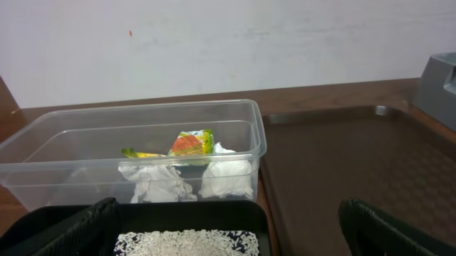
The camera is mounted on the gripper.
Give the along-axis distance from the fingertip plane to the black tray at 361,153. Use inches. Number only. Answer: 9.6
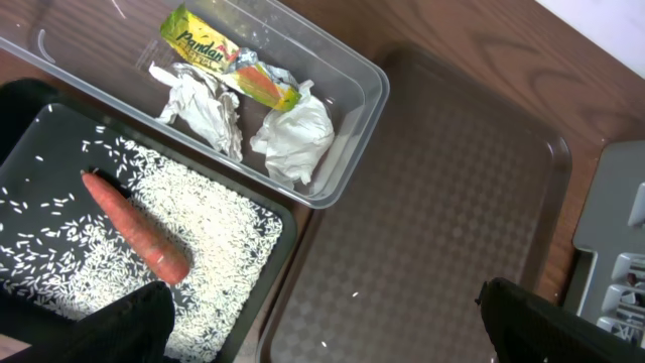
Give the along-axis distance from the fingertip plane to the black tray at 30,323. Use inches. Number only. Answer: 4.9
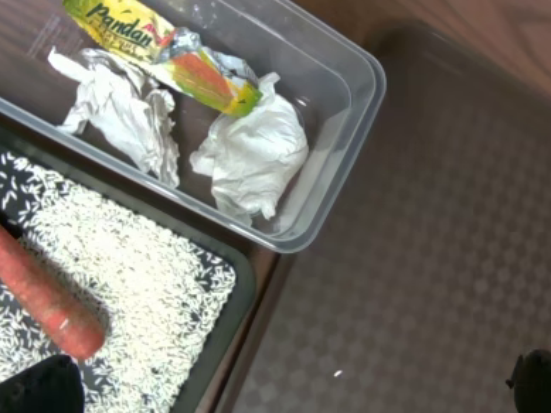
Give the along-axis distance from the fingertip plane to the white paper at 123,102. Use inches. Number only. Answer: 9.0
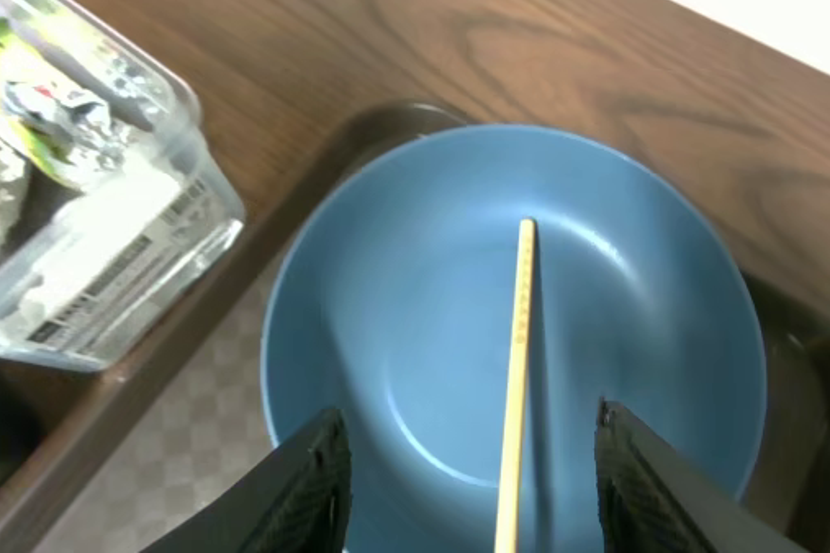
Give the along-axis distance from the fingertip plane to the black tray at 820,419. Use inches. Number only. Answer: 5.0
